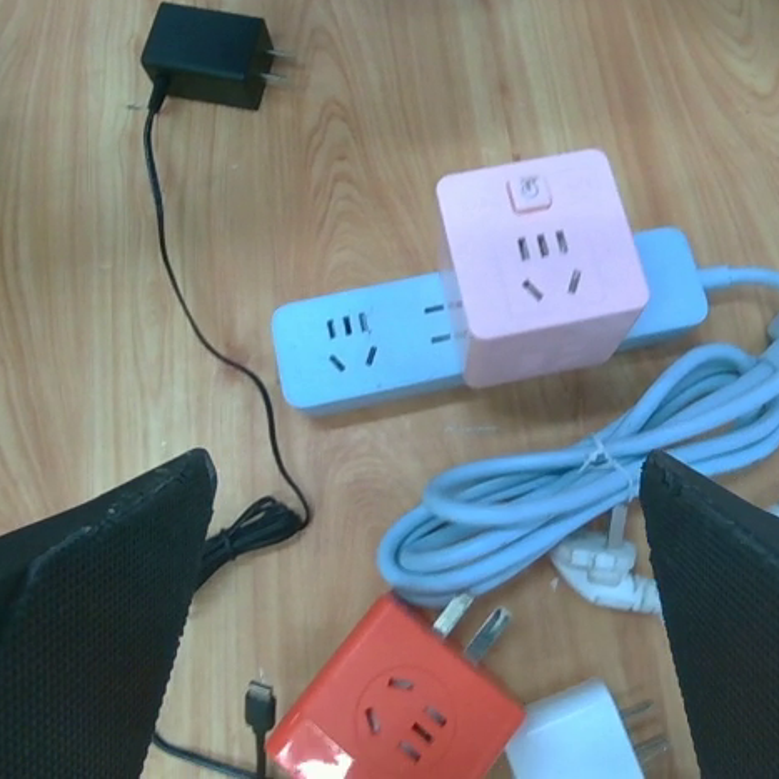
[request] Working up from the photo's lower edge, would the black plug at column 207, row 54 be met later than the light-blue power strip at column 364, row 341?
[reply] yes
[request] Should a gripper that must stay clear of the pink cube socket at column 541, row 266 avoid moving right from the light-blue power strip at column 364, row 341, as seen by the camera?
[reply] yes
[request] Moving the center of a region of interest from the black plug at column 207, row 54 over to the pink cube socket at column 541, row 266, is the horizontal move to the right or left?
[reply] right
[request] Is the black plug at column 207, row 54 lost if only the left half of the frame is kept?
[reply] no
